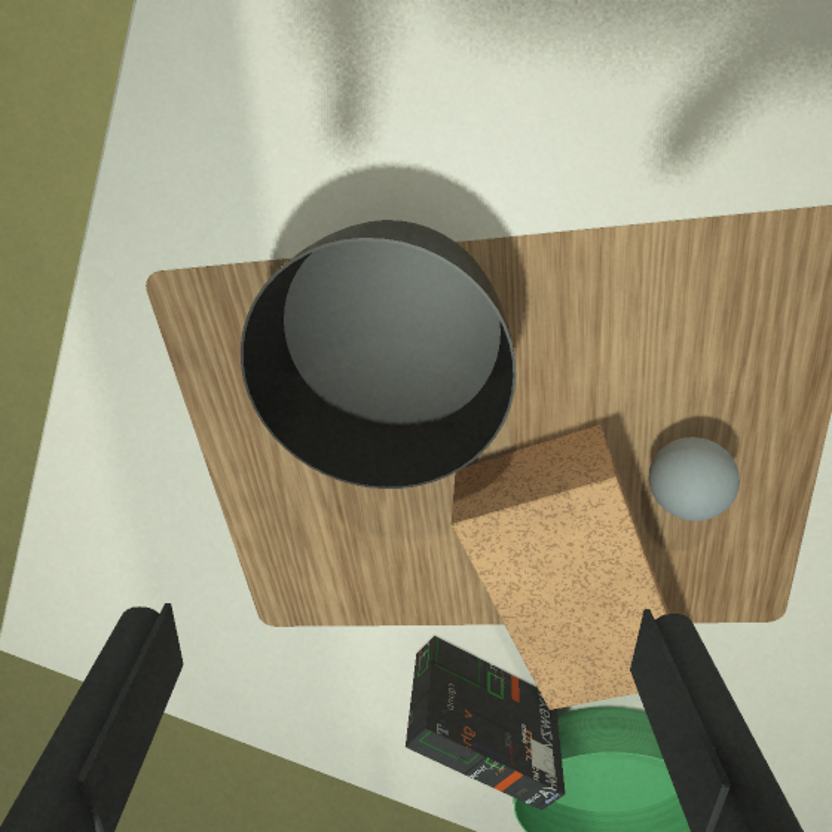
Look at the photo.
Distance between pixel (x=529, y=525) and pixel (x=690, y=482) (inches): 3.1 inches
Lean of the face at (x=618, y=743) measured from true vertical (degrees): 2 deg
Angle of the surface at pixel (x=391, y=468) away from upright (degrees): 4 deg
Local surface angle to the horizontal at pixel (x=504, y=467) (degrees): 90 deg
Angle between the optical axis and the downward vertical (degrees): 31 deg
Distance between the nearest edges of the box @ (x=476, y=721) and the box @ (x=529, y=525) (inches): 1.5 inches
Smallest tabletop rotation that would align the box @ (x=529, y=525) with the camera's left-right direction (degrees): 65 deg
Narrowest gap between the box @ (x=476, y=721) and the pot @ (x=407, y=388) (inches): 6.5 inches
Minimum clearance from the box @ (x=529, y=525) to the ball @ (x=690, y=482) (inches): 0.5 inches
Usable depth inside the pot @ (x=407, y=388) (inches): 1.9 inches
